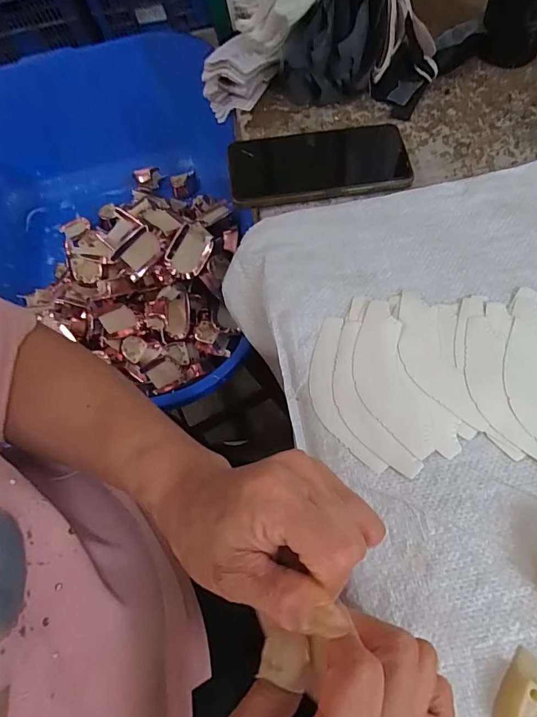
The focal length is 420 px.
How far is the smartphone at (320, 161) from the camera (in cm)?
38.2
